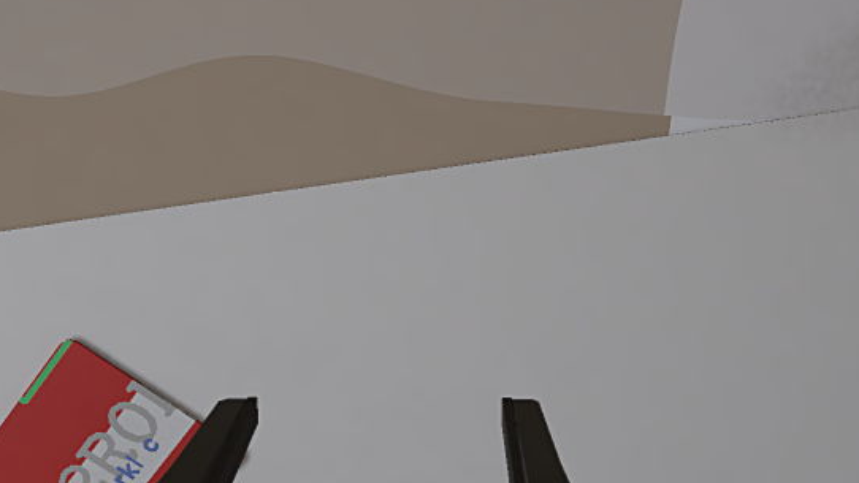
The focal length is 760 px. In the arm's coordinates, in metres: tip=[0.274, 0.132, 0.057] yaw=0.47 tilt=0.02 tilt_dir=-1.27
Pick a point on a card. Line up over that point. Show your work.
Card: at (73, 447)
Spot straight below the gripper: (403, 259)
Error right in the image ≈ -0.083 m
Error up in the image ≈ -0.051 m
Image right, in the arm's axes = (cos(yaw), sin(yaw)) = (cos(0.47), sin(0.47)) = (0.892, 0.453)
Image up, in the arm's axes = (-sin(yaw), cos(yaw)) = (-0.453, 0.892)
Move = error right × image right + error up × image up = -0.083 × (0.892, 0.453) + (-0.051) × (-0.453, 0.892) = (-0.051, -0.083) m
Goal = tip + move = (0.274, 0.132) + (-0.051, -0.083) = (0.223, 0.049) m
Length of the move = √((-0.051)² + (-0.083)²) = 0.097 m
Lined up already (within 0.02 m)? 0.097 ≥ 0.02, so no
